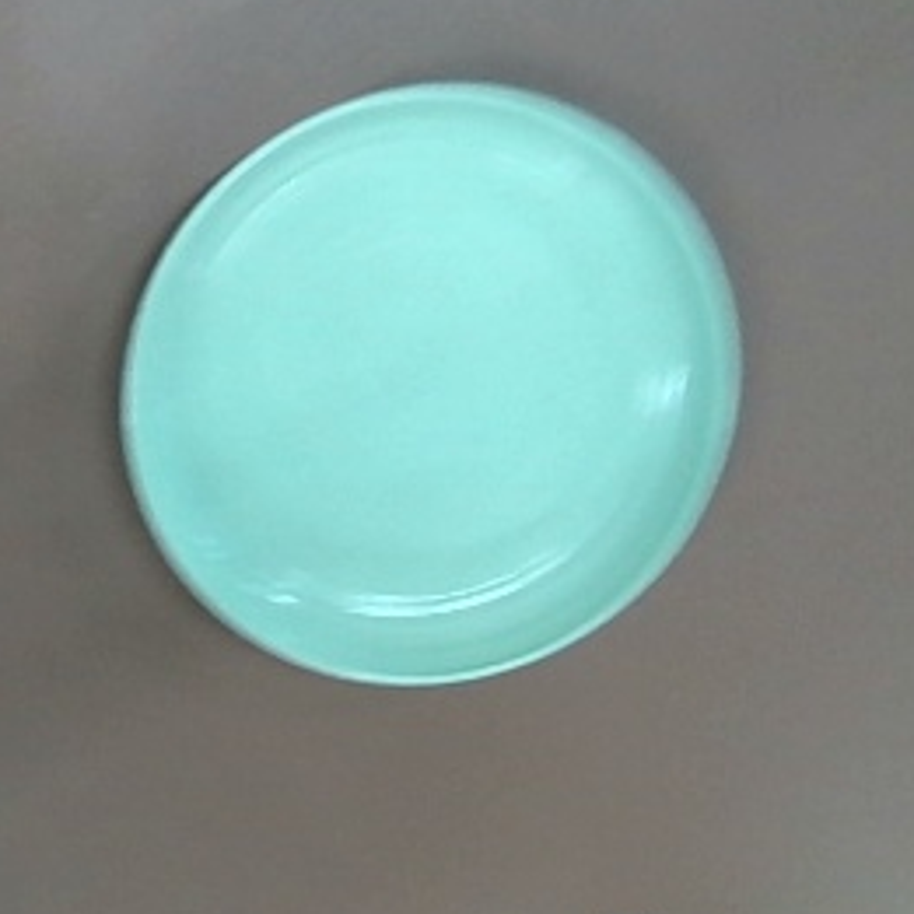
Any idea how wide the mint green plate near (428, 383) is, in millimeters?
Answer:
That'd be about 199 mm.
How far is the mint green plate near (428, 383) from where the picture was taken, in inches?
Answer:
Roughly 17.9 in.
